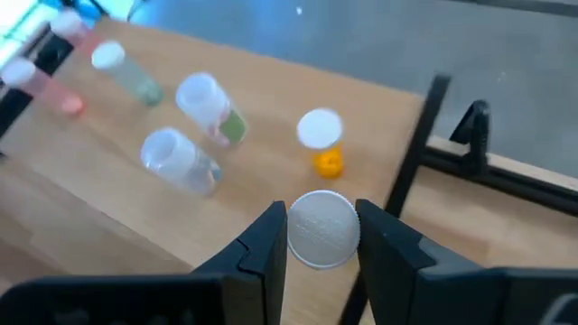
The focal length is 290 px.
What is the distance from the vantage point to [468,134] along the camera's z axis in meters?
0.34

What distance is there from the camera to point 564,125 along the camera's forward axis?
1.10m

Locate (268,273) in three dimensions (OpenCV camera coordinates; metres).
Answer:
(-0.006, 0.025, 0.066)

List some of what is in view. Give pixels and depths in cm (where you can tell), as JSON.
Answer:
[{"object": "clear bottles", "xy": [181, 161]}, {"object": "standing orange bottle", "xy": [321, 143], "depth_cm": 16.9}]

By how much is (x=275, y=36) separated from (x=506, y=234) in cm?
153.9

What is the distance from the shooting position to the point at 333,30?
1.53 m

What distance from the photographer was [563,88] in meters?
1.16

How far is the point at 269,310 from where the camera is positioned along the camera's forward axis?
6.9 centimetres

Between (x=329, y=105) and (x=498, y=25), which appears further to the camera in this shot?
(x=498, y=25)

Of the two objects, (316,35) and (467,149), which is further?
(316,35)

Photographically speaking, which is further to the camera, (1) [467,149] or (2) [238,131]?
(1) [467,149]

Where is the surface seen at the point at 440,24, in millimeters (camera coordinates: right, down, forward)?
(695, -666, 1399)

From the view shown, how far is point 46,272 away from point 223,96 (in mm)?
411

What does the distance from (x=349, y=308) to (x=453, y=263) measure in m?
0.15

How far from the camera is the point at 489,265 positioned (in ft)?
1.01

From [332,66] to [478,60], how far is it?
643 millimetres

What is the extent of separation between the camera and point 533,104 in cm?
116.0

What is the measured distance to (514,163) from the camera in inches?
13.37
